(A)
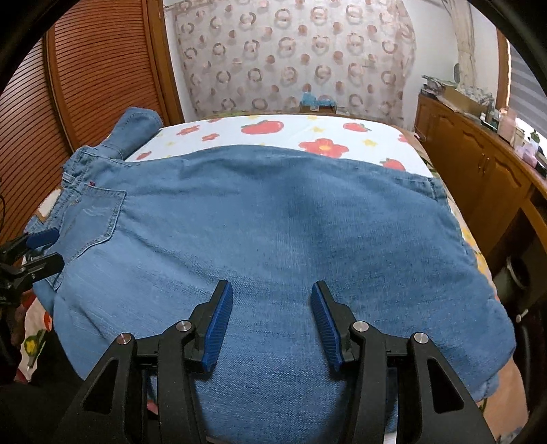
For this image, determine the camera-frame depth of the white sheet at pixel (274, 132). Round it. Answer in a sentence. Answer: The white sheet at pixel (274, 132) sits 39 centimetres from the camera.
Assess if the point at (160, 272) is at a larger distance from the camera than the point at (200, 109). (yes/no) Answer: No.
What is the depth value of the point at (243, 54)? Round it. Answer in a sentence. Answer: By my estimate, the point at (243, 54) is 145 centimetres from the camera.
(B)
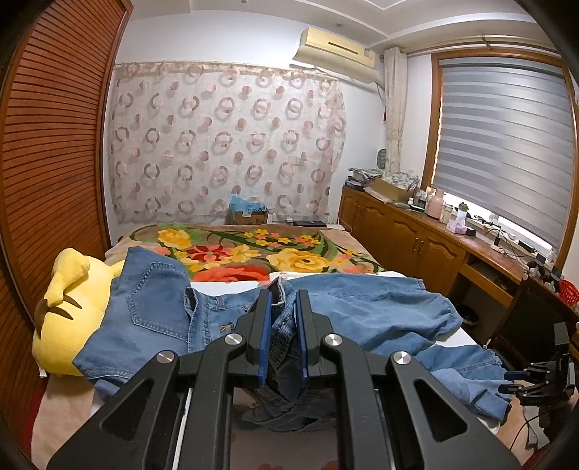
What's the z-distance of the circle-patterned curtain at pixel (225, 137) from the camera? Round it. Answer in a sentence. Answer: The circle-patterned curtain at pixel (225, 137) sits 172 centimetres from the camera.
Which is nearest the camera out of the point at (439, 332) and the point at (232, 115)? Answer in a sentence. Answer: For the point at (439, 332) versus the point at (232, 115), closer to the camera is the point at (439, 332).
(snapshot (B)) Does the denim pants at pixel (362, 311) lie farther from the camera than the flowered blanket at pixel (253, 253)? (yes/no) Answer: No.
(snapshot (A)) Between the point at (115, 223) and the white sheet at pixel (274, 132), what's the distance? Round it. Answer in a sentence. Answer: Between the point at (115, 223) and the white sheet at pixel (274, 132), the distance is 33 centimetres.
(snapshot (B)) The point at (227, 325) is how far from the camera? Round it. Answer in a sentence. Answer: The z-distance from the camera to the point at (227, 325) is 32 centimetres.
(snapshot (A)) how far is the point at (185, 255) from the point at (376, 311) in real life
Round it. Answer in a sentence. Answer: Taking depth into account, the point at (376, 311) and the point at (185, 255) are 13 centimetres apart.
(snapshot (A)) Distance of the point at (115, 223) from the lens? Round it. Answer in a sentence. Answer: In camera coordinates, the point at (115, 223) has a depth of 18 centimetres.
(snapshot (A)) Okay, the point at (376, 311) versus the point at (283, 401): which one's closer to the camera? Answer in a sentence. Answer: In the depth comparison of the point at (376, 311) and the point at (283, 401), the closer one is the point at (283, 401).
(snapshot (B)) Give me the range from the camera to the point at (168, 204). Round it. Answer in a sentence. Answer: The image puts the point at (168, 204) at a depth of 179 centimetres.
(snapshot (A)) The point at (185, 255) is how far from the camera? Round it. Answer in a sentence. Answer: Measured from the camera, the point at (185, 255) is 15 centimetres away.
